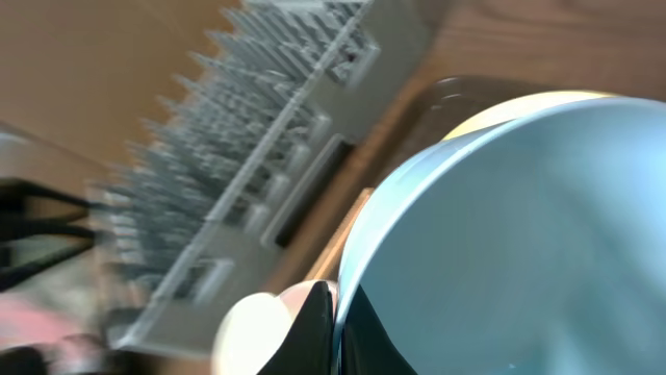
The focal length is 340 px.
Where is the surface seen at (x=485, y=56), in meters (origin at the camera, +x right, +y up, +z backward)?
(0.161, 0.133, -0.347)

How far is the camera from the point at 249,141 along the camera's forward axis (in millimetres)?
534

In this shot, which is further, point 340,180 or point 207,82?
point 207,82

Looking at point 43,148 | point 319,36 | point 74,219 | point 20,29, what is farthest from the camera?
point 43,148

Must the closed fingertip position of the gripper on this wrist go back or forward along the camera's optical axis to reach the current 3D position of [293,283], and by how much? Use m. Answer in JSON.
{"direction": "forward", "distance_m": 0.270}

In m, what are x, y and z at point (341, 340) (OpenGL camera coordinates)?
(0.002, -0.030, -0.066)

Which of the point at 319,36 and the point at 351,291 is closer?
the point at 351,291

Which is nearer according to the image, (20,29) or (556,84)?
(556,84)

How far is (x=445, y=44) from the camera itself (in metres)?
0.39

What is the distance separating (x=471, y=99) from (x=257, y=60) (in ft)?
1.39

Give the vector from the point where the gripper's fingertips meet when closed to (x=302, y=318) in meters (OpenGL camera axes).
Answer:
(-0.006, 0.006, 0.021)

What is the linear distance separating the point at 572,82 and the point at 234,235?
0.34 m

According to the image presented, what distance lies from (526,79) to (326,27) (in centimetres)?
31.5

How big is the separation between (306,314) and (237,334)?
0.23m

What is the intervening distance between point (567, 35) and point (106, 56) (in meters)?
0.81

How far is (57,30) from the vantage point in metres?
0.66

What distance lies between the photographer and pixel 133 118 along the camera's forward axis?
30.67 inches

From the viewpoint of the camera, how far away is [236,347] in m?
0.27

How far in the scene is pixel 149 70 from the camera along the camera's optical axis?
29.79 inches

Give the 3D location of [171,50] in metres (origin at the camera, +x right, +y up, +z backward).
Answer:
(-0.360, 0.307, -0.761)

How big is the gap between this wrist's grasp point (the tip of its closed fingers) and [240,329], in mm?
208

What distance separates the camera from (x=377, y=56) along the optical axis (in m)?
0.37

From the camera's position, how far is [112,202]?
1.800ft

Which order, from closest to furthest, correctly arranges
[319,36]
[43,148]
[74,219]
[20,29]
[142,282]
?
1. [74,219]
2. [142,282]
3. [319,36]
4. [20,29]
5. [43,148]

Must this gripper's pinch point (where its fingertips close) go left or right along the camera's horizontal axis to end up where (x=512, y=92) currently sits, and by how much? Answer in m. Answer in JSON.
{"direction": "right", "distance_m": 0.166}

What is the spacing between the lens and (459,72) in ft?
1.18

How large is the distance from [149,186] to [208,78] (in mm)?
277
